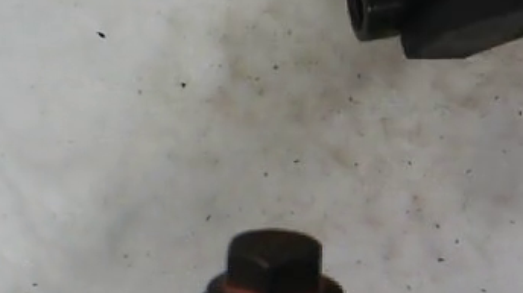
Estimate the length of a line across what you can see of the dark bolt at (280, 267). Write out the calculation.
Actual size: about 1.3 cm
Opposite edges: (227, 267), (320, 267)
Size in pixels = 320 - 227 = 93 px
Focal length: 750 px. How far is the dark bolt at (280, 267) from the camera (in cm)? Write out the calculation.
Distance from the camera = focal length * actual size / size in pixels = 750 * 1.3 / 93 = 10.5 cm
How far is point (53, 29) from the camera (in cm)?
26.2
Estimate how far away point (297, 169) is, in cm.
25.6
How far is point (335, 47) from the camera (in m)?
0.265
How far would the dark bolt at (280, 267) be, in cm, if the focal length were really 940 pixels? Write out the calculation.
Distance from the camera = focal length * actual size / size in pixels = 940 * 1.3 / 93 = 13.1 cm
